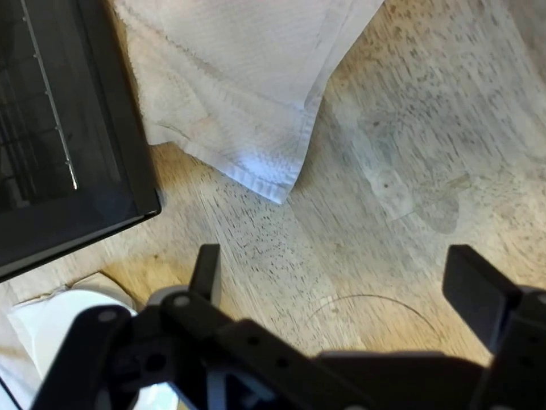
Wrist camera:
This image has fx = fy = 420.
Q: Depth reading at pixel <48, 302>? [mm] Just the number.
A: 435
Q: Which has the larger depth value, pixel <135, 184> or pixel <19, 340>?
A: pixel <19, 340>
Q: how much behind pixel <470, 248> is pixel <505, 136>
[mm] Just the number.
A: 146
